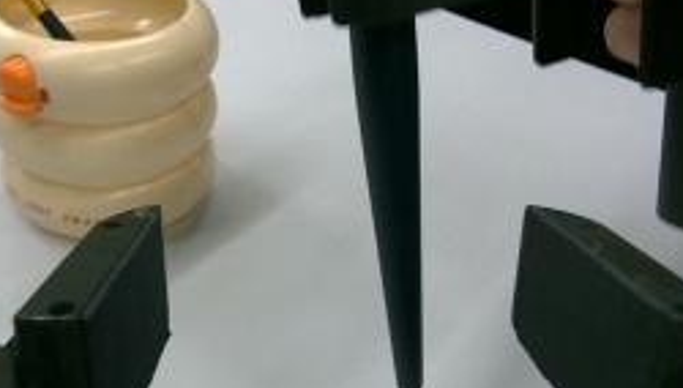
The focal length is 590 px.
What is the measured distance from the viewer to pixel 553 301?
0.097 m

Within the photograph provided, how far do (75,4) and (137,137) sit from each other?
0.090 m

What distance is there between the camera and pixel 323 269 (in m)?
0.280

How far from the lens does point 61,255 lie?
26.0 cm

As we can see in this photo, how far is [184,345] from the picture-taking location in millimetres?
234

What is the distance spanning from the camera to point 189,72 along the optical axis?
0.237 metres

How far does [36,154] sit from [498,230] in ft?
0.747

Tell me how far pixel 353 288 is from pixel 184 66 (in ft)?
0.404

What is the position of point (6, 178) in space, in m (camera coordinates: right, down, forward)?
(-0.153, -0.007, 0.258)

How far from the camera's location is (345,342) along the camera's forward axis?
24.9 centimetres

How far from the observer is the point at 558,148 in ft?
1.284

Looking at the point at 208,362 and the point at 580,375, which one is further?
the point at 208,362

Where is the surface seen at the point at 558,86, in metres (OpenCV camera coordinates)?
(0.160, -0.080, 0.455)

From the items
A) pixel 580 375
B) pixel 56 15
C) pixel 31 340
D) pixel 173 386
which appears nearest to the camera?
pixel 31 340

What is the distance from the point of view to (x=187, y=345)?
23.5 cm

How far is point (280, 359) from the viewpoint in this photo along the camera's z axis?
0.238 meters

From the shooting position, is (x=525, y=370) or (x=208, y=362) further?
(x=525, y=370)

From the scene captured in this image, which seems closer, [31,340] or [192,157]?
[31,340]

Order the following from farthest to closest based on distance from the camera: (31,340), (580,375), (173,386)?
1. (173,386)
2. (580,375)
3. (31,340)

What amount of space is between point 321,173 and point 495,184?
10.3cm

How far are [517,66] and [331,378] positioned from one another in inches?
12.71

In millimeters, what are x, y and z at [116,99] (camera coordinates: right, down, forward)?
(-85, -36, 218)
